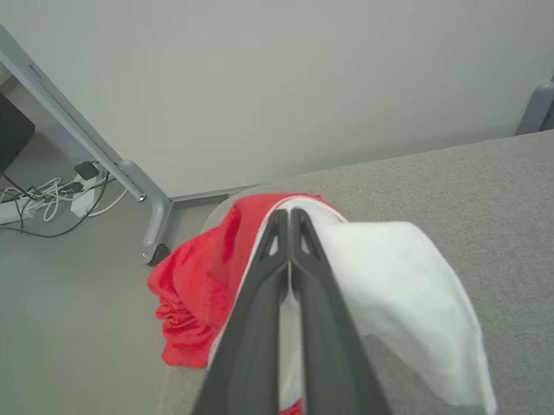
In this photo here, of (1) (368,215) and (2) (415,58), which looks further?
(2) (415,58)

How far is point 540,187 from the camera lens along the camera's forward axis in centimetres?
25.7

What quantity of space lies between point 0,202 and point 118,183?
1.897 ft

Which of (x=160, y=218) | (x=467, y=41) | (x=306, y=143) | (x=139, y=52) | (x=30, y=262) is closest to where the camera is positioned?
(x=467, y=41)

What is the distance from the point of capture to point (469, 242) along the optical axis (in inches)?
9.61

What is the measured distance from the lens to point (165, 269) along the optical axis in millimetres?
302

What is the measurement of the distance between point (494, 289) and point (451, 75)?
0.449 meters

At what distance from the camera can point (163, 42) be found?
503mm

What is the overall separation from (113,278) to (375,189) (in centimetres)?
80.7

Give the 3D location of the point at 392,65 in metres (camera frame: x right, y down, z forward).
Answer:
(0.213, -0.261, 0.496)

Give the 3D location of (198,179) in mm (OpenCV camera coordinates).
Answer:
(-216, -77, 793)

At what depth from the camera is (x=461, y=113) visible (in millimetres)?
556

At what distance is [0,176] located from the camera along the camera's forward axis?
4.371 feet

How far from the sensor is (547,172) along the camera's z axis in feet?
0.872

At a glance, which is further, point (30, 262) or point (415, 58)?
point (30, 262)

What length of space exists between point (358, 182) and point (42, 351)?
939mm

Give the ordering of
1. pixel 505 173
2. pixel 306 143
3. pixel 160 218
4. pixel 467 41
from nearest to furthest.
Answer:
pixel 505 173 → pixel 467 41 → pixel 306 143 → pixel 160 218

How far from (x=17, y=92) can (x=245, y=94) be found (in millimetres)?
2221

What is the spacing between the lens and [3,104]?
1318 millimetres

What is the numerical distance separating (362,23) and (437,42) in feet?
0.446

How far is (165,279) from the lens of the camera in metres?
0.295

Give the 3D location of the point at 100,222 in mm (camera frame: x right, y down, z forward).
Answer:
(-595, 52, 983)

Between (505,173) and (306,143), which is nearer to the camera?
(505,173)
